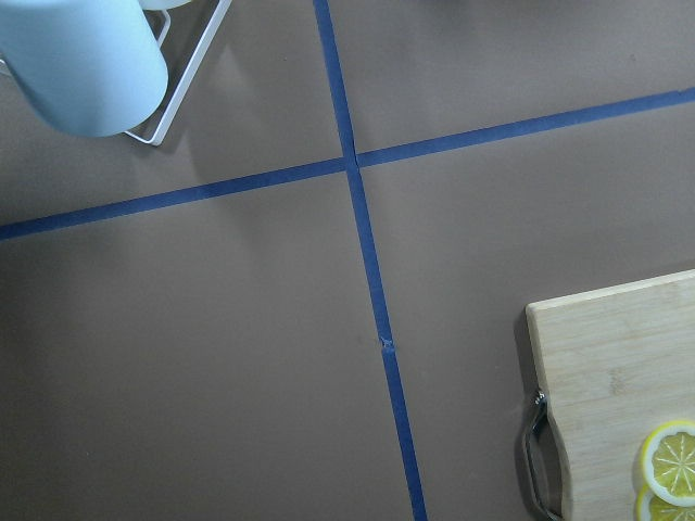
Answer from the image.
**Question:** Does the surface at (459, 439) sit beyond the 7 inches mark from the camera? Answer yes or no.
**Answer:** yes

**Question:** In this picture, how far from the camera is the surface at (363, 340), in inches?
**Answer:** around 14.5 inches

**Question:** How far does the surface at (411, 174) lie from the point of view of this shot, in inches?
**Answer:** around 14.1 inches

